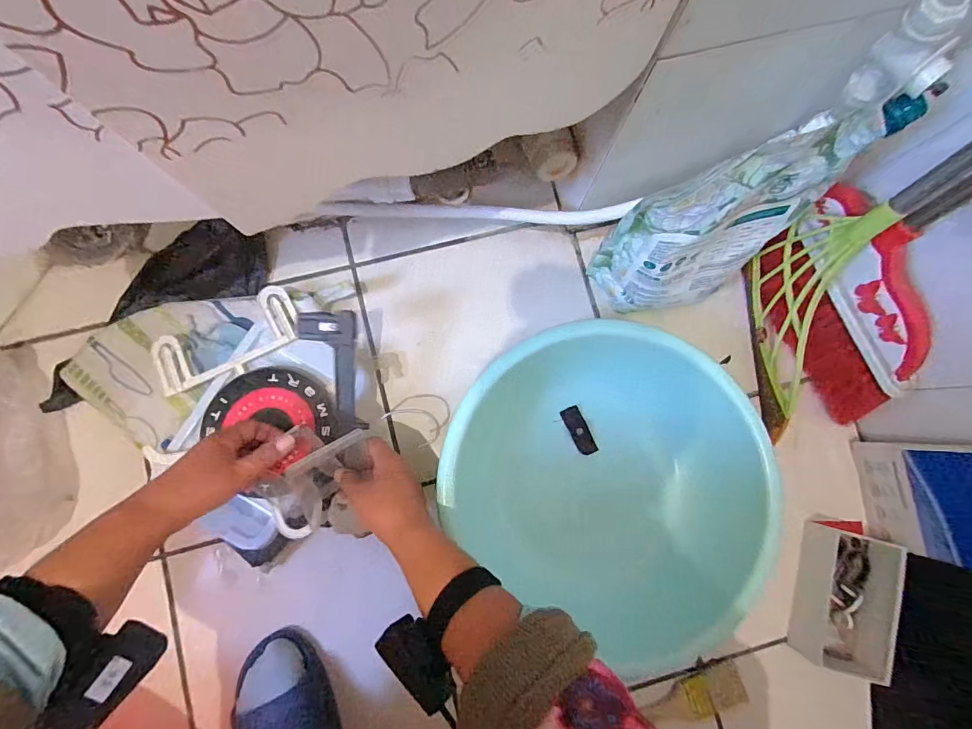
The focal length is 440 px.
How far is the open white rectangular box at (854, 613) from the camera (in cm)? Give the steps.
Edge pixels: (854, 522), (831, 669)
Actual span ≈ 18.7 cm
Span in pixels = √((854 - 831)² + (669 - 522)²) = 149 px
Distance = focal length × actual span / span in pixels = 440 × 18.7 / 149 = 55.2 cm
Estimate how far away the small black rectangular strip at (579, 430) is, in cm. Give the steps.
Edge pixels: (567, 407), (591, 454)
Actual span ≈ 7.0 cm
Span in pixels = √((591 - 567)² + (454 - 407)²) = 53 px
Distance = focal length × actual span / span in pixels = 440 × 7.0 / 53 = 58.1 cm
